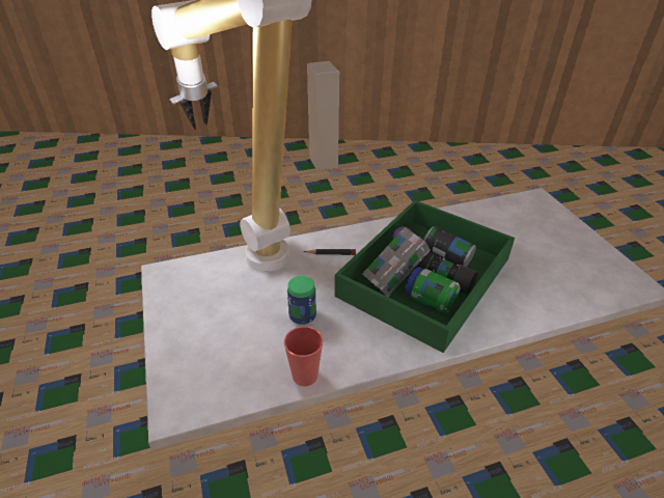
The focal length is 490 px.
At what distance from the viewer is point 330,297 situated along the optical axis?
1.22m

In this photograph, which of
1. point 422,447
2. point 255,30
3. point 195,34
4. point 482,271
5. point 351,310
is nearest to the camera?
point 255,30

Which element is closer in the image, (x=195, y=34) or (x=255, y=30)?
(x=255, y=30)

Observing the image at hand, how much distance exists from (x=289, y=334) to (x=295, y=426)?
106.5 centimetres

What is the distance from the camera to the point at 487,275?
1178 mm

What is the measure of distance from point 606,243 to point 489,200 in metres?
0.35

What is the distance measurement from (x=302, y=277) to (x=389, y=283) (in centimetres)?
21.6

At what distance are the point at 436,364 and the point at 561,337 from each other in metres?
1.47

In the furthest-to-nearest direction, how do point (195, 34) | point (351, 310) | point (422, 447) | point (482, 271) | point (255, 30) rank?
point (422, 447), point (482, 271), point (351, 310), point (195, 34), point (255, 30)

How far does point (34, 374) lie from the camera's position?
209.8 cm

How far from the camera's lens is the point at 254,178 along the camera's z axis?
1118mm

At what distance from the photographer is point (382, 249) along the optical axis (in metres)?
1.34

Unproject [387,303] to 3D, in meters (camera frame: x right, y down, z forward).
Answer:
(0.127, 0.124, 1.115)

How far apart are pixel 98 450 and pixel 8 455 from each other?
1.062ft

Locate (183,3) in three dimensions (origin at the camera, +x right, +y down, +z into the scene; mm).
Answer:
(-331, -545, 1085)

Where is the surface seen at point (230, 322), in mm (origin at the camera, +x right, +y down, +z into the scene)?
(-239, 173, 1157)

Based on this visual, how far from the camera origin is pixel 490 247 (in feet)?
4.41

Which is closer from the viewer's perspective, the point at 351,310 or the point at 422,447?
the point at 351,310

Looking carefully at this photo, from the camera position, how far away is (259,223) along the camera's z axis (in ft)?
3.98

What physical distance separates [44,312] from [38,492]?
929 millimetres

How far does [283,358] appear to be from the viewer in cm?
107.6

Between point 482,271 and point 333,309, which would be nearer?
point 333,309

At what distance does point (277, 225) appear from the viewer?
48.90 inches
